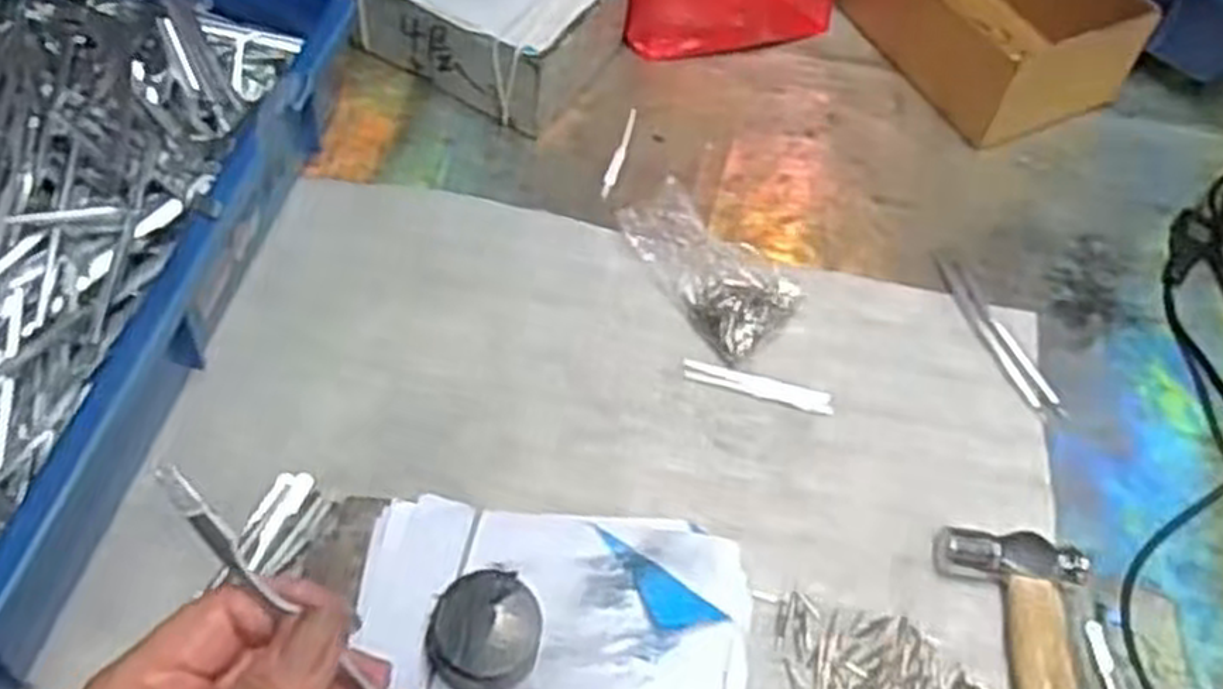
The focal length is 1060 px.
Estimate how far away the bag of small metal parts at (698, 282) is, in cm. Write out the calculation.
Edges: (651, 195), (775, 338)
Actual span ~ 9.5 cm
Span in the image = sqrt((775 - 651)**2 + (338 - 195)**2) = 189 px
Distance = focal length * actual span / span in the image = 1060 * 9.5 / 189 = 53.3 cm
